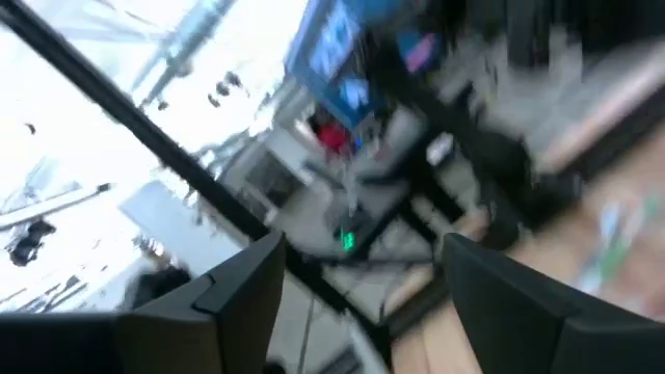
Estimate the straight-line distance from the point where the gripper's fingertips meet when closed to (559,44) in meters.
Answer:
0.19

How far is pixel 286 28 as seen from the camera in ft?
13.60

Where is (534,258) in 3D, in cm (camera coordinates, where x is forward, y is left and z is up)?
(50.5, -30.5, -10.6)

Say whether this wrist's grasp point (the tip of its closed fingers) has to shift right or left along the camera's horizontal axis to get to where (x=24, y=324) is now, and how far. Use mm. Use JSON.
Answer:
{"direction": "left", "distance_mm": 44}

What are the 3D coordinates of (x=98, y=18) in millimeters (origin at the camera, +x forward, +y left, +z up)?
(3562, 2505, 1813)

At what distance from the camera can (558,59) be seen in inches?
8.23

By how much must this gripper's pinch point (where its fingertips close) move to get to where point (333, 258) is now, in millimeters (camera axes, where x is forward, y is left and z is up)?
(471, 10, -102)

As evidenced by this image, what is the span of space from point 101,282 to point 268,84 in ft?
10.30

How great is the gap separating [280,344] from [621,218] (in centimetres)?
330.3

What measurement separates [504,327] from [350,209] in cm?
110.5

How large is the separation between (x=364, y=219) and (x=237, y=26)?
3868 millimetres

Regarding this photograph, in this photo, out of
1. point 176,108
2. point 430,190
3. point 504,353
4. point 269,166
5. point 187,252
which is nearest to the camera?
point 504,353

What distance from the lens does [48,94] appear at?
291.2cm

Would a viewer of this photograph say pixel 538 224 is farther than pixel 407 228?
No

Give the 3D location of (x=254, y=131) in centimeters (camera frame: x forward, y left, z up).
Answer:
(477.5, 111.6, 80.1)

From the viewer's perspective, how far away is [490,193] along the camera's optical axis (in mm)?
558

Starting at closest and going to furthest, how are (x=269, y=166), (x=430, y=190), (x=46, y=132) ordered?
(x=430, y=190)
(x=46, y=132)
(x=269, y=166)

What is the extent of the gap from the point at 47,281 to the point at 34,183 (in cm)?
128.5

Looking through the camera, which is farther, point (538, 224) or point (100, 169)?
point (100, 169)

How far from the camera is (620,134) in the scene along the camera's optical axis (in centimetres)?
53.3

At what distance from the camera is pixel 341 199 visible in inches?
54.20

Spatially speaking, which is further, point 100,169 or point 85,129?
point 100,169

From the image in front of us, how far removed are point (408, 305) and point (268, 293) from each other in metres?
0.61

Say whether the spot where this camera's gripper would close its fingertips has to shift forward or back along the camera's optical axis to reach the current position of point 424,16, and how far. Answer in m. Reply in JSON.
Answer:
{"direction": "forward", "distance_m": 0.226}

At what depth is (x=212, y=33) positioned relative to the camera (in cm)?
403.4

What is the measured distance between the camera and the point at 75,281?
3.79 meters

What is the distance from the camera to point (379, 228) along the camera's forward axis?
0.99 m
